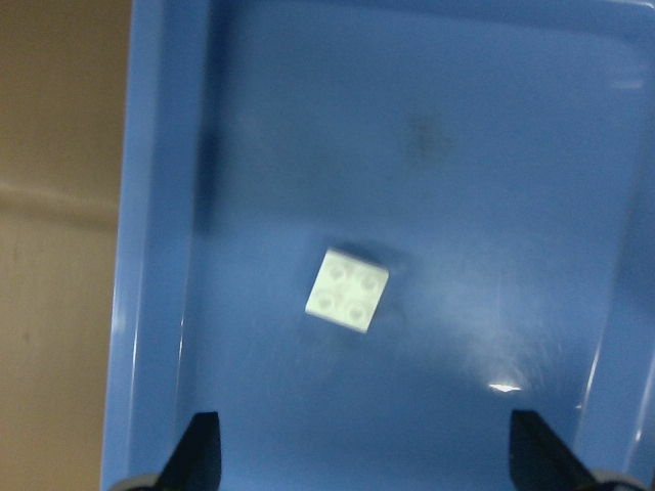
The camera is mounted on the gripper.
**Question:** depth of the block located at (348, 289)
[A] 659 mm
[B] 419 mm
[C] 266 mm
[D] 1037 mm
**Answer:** [C] 266 mm

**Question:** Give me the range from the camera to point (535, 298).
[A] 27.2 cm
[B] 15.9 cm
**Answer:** [A] 27.2 cm

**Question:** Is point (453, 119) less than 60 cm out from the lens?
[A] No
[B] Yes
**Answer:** [B] Yes

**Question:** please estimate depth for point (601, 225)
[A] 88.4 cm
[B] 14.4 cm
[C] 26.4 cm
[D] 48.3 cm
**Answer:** [C] 26.4 cm

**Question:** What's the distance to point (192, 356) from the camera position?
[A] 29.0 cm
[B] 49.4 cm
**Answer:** [A] 29.0 cm

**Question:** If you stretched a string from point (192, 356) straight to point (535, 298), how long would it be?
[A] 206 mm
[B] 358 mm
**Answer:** [A] 206 mm

